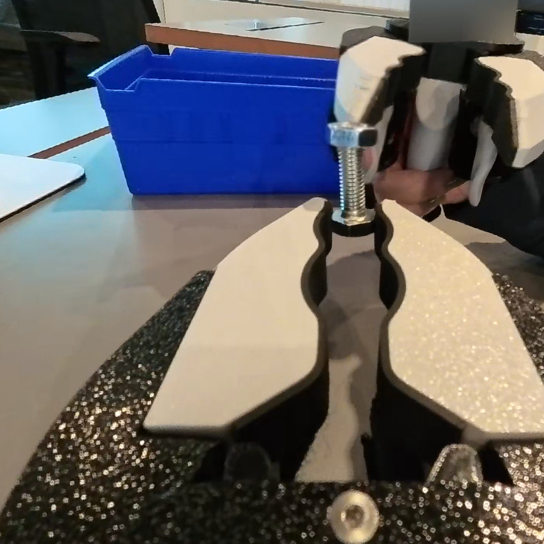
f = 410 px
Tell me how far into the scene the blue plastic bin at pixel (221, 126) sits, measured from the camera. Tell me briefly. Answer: The camera is separated from the blue plastic bin at pixel (221, 126) by 35.2 centimeters.
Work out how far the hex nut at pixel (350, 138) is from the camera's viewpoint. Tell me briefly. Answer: The range from the camera to the hex nut at pixel (350, 138) is 11.0 centimeters.
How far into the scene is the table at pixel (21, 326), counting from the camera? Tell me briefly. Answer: The table at pixel (21, 326) sits 25.6 centimeters from the camera.
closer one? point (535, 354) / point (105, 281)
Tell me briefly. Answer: Of point (105, 281) and point (535, 354), the one nearer the lens is point (535, 354).
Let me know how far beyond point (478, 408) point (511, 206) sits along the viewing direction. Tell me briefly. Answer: The extra depth of point (511, 206) over point (478, 408) is 19.0 centimeters.
